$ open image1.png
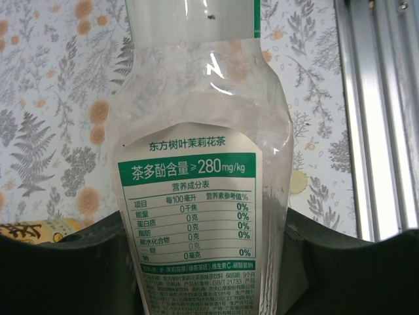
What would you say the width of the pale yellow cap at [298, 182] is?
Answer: Roughly 1.9 cm.
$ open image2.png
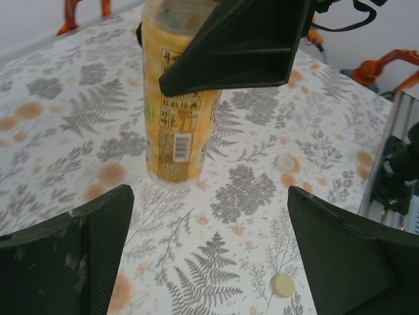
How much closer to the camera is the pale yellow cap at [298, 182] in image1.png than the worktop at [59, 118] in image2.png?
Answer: 12.3 cm.
